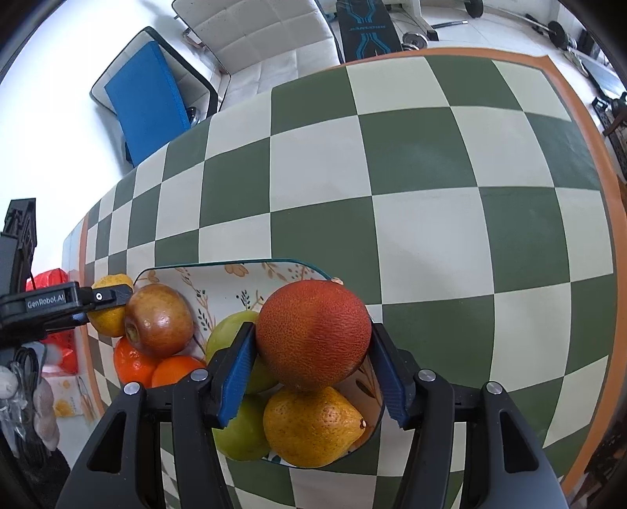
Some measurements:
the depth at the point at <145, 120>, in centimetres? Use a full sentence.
Along the camera's viewing axis, the point at <145, 120> is 56.4 centimetres out.

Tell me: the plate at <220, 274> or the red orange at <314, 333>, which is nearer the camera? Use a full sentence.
Looking at the plate at <220, 274> and the red orange at <314, 333>, what sits nearer the lens is the red orange.

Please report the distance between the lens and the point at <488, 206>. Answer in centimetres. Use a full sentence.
Relative to the camera, the point at <488, 206> sits at a depth of 12.9 centimetres.

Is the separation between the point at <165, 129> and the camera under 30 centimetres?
nope

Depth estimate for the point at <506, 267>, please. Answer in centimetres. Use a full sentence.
Relative to the camera, the point at <506, 267> sits at a depth of 12.3 centimetres.

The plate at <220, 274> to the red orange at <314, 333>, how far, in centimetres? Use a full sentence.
The actual distance between the plate at <220, 274> and the red orange at <314, 333> is close to 10.9 centimetres.

